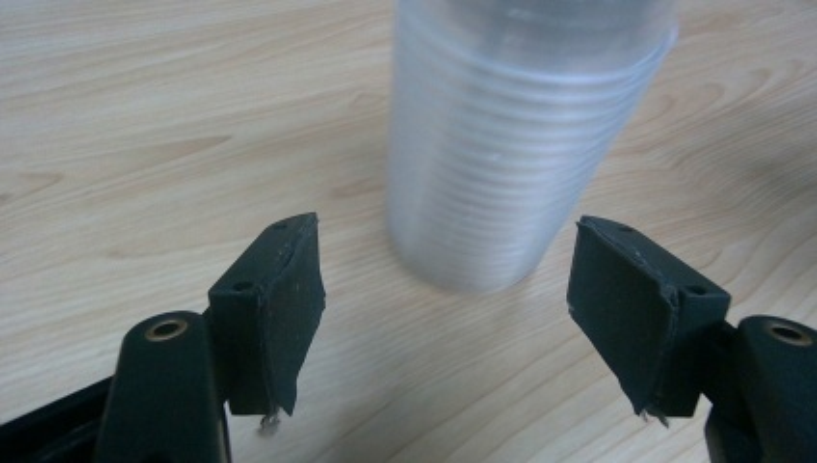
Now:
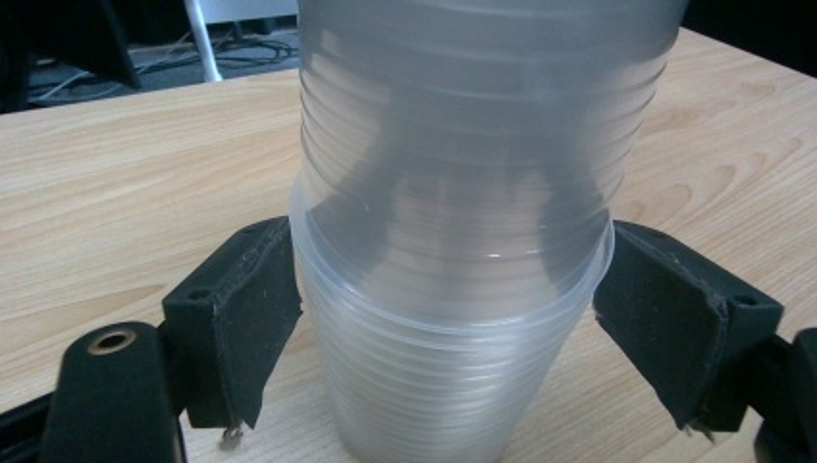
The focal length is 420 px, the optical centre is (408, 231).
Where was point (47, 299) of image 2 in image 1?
[128, 141]
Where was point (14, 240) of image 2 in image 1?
[88, 90]
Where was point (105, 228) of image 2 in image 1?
[168, 86]
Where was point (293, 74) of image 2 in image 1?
out of view
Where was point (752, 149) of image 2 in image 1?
[791, 55]
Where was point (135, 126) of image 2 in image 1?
out of view
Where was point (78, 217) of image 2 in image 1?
[141, 74]
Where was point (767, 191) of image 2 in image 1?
[798, 95]
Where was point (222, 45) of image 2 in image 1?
out of view
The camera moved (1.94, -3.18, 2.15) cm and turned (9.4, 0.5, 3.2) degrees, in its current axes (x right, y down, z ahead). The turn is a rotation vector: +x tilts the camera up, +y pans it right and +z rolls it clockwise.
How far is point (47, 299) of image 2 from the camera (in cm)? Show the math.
Same point in image 1: (128, 141)
Lens distortion: small
Without the rotation = (128, 141) rotated by (-9.4, -0.5, -3.2) degrees = (125, 226)
Parallax in x = 125 − 47 = 78 px
Pixels from centre = 125 − 408 = -283 px
Depth = (focal length × move right − pixels from centre × move ahead) ÷ parallax = (420 × 1.94 − (-283) × 2.15) ÷ 78 = (814.8 − (-608.45)) ÷ 78 = 1423.25 ÷ 78 = 18.2 cm
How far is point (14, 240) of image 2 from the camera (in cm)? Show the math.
Same point in image 1: (88, 90)
Lens distortion: small
Without the rotation = (88, 90) rotated by (-9.4, -0.5, -3.2) degrees = (89, 180)
Parallax in x = 89 − 14 = 75 px
Pixels from centre = 89 − 408 = -319 px
Depth = (focal length × move right − pixels from centre × move ahead) ÷ parallax = (420 × 1.94 − (-319) × 2.15) ÷ 75 = (814.8 − (-685.85)) ÷ 75 = 1500.65 ÷ 75 = 20.0 cm
